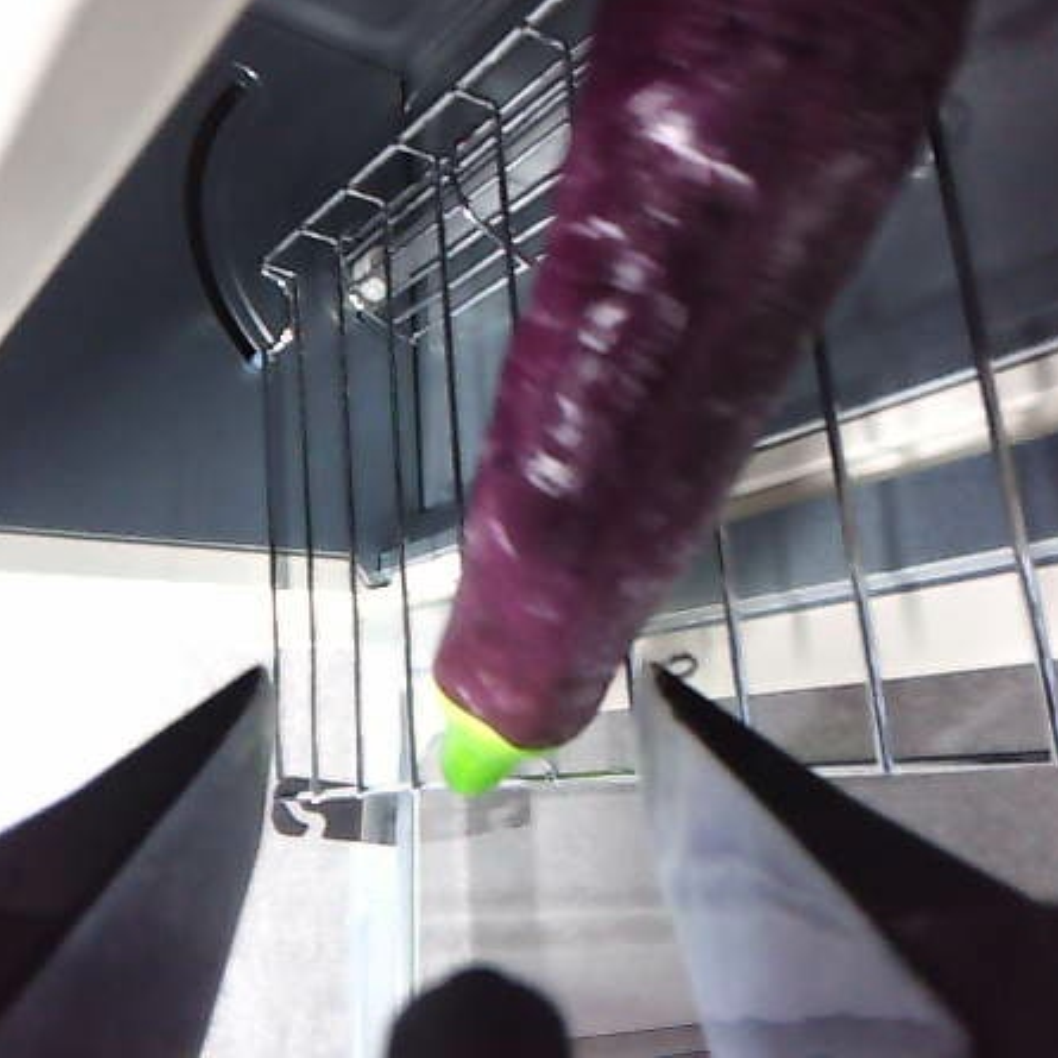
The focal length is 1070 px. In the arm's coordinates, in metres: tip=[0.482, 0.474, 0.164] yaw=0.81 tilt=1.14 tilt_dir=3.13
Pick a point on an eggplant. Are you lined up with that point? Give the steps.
Eggplant: at (707, 322)
Going straight down, the gripper lands at: (1027, 763)
Error right in the picture ≈ 0.029 m, ignoring height (the point only appears left of the landing spot because of the viewpoint)
Error up in the picture ≈ 0.045 m
Picture right, in the arm's axes = (cos(yaw), sin(yaw)) = (cos(0.81), sin(0.81)) = (0.689, 0.724)
Picture up, in the arm's axes = (-sin(yaw), cos(yaw)) = (-0.724, 0.689)
Move = error right × picture right + error up × picture up = 0.029 × (0.689, 0.724) + 0.045 × (-0.724, 0.689) = (-0.013, 0.052) m
Goal = tip + move = (0.482, 0.474) + (-0.013, 0.052) = (0.469, 0.526) m
Length of the move = √((-0.013)² + 0.052²) = 0.054 m
Lined up (within 0.02 m)? 0.054 ≥ 0.02, so no
